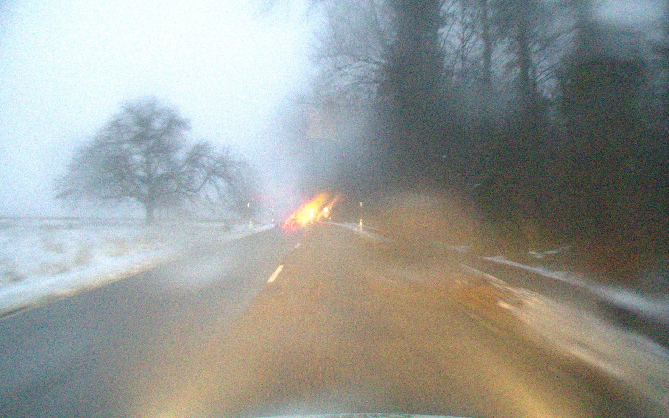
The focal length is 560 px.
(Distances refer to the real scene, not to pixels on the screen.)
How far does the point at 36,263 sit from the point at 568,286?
13763 mm

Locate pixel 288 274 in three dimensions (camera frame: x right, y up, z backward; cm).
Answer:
(-126, -163, -1390)

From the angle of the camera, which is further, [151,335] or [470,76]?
[470,76]

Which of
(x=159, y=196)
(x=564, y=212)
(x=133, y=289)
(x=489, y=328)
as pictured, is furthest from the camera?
(x=159, y=196)

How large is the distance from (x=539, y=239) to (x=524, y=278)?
555cm

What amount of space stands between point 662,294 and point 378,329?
6.61 metres

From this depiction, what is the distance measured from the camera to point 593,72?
12.5 meters

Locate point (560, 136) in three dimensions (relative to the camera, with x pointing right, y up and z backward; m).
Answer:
(5.97, 1.78, -15.24)

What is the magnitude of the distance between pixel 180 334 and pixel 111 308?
2.73m

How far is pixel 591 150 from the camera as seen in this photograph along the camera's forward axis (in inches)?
502

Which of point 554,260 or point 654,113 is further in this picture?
point 554,260

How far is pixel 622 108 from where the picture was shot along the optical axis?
15141 mm

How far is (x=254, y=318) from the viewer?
8.32m

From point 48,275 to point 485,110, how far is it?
1903 cm

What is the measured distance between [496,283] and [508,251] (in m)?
8.13

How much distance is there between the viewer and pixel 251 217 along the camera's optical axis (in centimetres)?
4537

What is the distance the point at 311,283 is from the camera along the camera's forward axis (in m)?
12.2

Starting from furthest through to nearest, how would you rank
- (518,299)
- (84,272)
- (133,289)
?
(84,272) > (133,289) > (518,299)

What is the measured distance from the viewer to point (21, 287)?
41.6ft

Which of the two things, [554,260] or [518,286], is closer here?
[518,286]

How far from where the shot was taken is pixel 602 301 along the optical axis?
10.1 metres

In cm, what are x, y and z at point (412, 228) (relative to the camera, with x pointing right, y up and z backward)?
(575, -175, -4484)

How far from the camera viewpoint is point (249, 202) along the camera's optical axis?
45.2 meters
